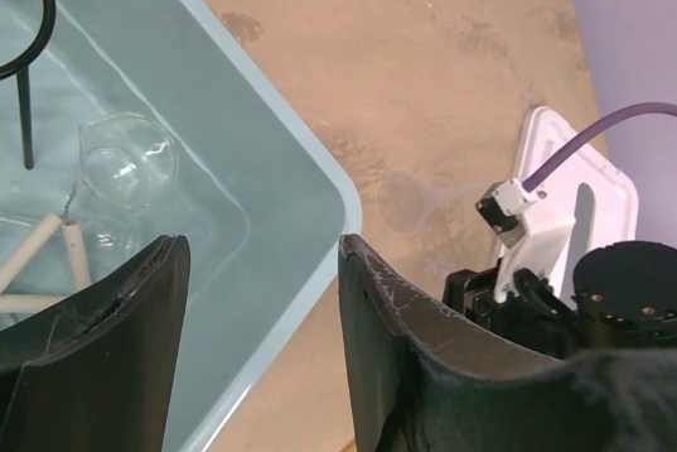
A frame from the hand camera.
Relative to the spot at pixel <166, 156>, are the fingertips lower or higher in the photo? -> lower
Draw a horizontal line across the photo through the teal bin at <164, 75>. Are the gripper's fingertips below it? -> yes
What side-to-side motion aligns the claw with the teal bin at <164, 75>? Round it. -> left 3 inches
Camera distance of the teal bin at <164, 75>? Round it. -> 13 inches
